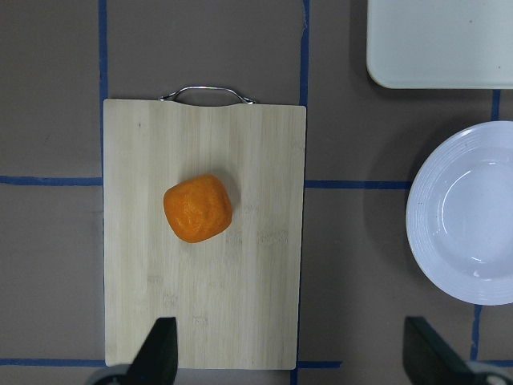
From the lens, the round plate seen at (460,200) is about 46.6 centimeters away.
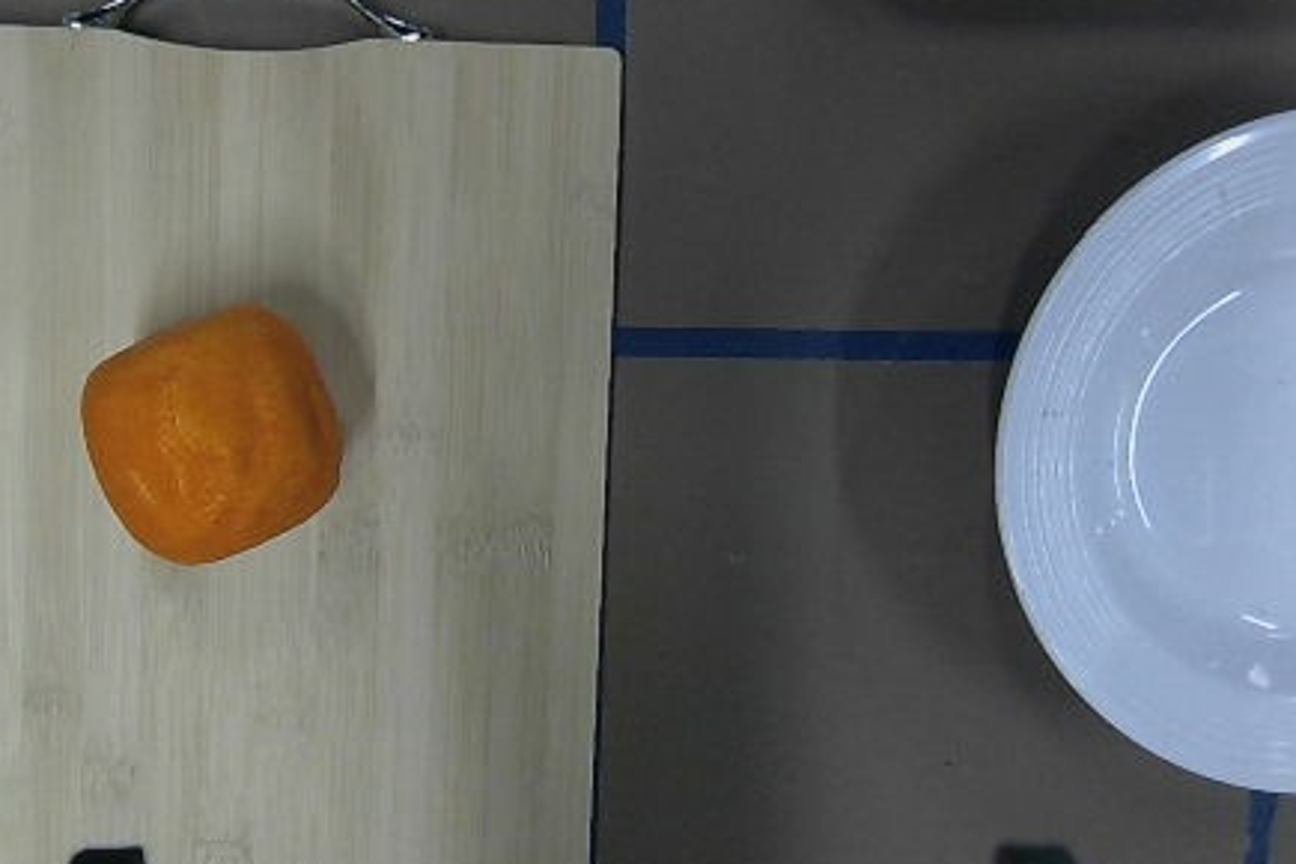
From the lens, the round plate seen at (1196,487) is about 46.5 centimeters away.
